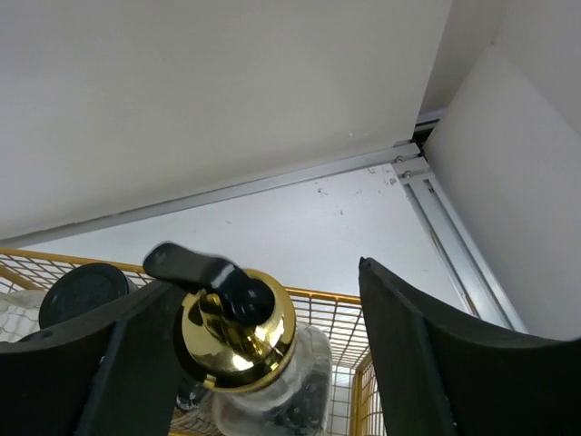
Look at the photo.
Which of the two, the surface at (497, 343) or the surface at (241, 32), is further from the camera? surface at (241, 32)
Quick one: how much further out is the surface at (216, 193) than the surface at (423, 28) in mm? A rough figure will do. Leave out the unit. 105
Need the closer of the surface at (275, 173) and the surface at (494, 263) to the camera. surface at (494, 263)
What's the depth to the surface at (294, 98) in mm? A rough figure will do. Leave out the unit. 433
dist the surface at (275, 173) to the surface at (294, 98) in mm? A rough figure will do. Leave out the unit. 125
